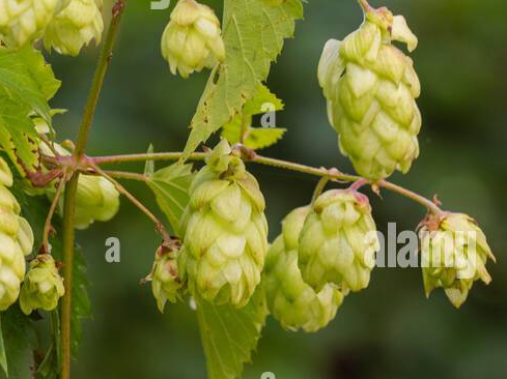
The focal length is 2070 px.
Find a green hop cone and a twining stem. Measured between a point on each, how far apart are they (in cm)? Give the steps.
Green hop cone: at (373, 94), depth: about 40.5 cm
Twining stem: at (95, 99), depth: about 42.7 cm
Difference in the image plane: about 5.4 cm
Depth difference = 42.7 - 40.5 = 2.2 cm
Distance = sqrt(difference in the image plane^2 + depth difference^2) = sqrt(5.4^2 + 2.2^2) = 5.8 cm
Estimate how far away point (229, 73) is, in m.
0.42
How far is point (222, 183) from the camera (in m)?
0.42
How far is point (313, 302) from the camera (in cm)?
43.6
